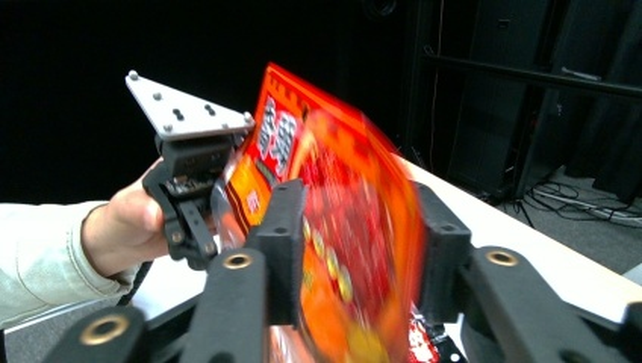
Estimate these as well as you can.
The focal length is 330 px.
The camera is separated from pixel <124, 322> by 5.8 cm.
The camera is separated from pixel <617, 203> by 168.2 cm.
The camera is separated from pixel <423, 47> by 147.3 cm.
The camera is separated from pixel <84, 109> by 99.2 cm.
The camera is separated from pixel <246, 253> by 7.4 cm.
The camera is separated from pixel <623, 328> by 6.3 cm.
